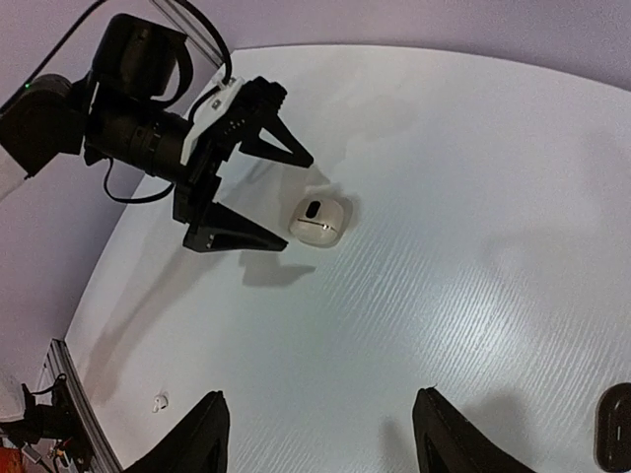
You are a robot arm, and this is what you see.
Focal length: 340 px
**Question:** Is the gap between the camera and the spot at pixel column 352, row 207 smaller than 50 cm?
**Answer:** Yep.

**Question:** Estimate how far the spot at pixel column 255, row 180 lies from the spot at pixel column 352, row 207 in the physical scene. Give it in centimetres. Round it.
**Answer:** 15

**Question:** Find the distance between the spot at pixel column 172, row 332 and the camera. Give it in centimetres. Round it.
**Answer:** 39

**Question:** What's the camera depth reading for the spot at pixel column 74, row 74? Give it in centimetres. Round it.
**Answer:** 45

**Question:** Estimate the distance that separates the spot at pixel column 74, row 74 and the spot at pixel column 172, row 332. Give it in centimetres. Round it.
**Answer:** 49

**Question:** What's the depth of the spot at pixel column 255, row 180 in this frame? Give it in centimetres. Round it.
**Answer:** 41

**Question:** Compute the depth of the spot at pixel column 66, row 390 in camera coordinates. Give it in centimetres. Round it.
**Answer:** 46

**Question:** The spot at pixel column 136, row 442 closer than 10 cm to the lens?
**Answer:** Nope.

